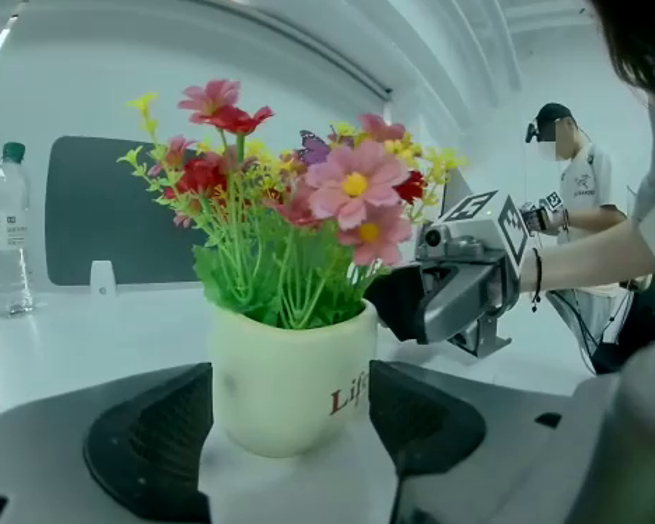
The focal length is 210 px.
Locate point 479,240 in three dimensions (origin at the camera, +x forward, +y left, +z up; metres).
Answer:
(0.178, -0.140, 0.020)

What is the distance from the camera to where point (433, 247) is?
0.225m

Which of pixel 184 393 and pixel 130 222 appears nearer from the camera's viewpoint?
pixel 184 393

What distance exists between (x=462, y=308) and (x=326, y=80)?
103.2 centimetres

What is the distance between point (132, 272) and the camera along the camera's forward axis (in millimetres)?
254

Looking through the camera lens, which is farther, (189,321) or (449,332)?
(189,321)

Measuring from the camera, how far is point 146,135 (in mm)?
385

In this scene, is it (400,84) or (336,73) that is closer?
(336,73)

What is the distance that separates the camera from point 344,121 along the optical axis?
85.6 cm

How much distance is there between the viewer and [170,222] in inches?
11.22

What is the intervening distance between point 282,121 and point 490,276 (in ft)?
2.522

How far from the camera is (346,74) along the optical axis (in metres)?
0.826

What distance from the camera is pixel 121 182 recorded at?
8.60 inches

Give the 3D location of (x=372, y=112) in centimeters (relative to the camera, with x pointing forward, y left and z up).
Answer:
(98.6, -25.9, 78.0)

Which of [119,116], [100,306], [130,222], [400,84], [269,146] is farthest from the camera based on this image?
[400,84]

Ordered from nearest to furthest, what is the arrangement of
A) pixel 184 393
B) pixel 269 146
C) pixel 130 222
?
1. pixel 184 393
2. pixel 130 222
3. pixel 269 146

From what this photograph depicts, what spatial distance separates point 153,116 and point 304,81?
1.897 feet

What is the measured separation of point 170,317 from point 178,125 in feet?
1.777

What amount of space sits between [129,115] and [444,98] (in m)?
1.779

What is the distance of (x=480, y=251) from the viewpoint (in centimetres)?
16.9

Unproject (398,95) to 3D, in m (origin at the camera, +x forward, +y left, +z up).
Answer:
(1.018, -0.429, 0.936)

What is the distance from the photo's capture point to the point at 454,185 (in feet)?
2.538

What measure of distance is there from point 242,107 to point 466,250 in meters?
0.721
